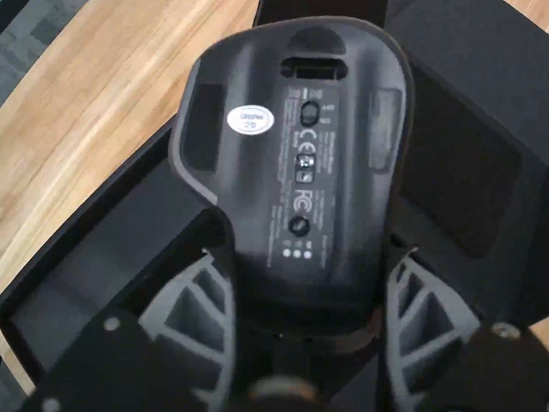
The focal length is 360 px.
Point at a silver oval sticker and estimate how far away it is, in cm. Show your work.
Position in the image: (248, 119)
Edges: (226, 120), (274, 120)
Span in the image = 274 - 226 = 48 px
Real span ≈ 1.5 cm
Distance = focal length × real span / span in the image = 360 × 1.5 / 48 = 11.2 cm
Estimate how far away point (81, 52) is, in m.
0.417
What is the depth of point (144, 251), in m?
0.202
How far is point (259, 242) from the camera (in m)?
0.106
